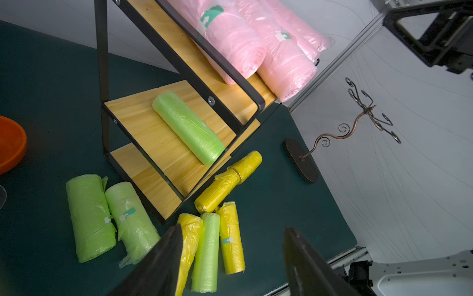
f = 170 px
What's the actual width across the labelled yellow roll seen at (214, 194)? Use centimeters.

5.1 cm.

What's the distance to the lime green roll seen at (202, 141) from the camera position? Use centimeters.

28.0 cm.

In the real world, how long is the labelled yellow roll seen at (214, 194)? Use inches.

5.6 in.

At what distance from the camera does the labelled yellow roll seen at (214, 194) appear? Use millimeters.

427 mm.

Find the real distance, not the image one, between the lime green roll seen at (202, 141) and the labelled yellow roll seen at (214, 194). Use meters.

0.194 m.

